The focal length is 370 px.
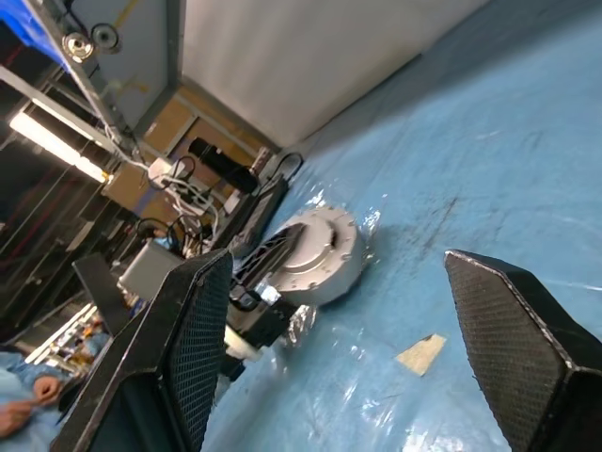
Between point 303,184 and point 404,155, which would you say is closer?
point 404,155

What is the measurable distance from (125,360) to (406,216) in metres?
0.30

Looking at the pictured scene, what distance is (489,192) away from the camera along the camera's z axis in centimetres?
25.7

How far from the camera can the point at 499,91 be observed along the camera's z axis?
33.2 centimetres

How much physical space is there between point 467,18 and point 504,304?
578mm

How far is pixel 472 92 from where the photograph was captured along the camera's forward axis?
1.227ft

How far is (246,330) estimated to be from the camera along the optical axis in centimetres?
28.8

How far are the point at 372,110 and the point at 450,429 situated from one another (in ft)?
1.85

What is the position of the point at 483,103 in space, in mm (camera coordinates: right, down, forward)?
(175, -116, 343)

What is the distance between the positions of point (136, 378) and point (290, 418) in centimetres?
26.0

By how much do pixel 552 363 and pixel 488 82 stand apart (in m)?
0.37

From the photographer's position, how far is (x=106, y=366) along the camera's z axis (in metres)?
0.06

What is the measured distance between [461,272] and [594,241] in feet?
0.41

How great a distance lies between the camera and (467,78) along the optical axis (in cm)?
40.7

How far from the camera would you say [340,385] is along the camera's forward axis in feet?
0.85

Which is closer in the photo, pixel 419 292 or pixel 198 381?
pixel 198 381

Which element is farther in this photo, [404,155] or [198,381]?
[404,155]

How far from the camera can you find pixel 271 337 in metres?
0.30

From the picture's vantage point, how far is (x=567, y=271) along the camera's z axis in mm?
174

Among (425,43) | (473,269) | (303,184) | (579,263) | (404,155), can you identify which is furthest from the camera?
(303,184)

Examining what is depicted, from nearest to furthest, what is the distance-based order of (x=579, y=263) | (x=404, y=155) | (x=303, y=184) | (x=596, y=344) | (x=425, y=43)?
(x=596, y=344) < (x=579, y=263) < (x=404, y=155) < (x=425, y=43) < (x=303, y=184)

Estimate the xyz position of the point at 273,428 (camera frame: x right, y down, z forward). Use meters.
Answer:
(-0.018, 0.162, 0.294)

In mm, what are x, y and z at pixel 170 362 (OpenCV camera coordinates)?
(-21, 23, 62)
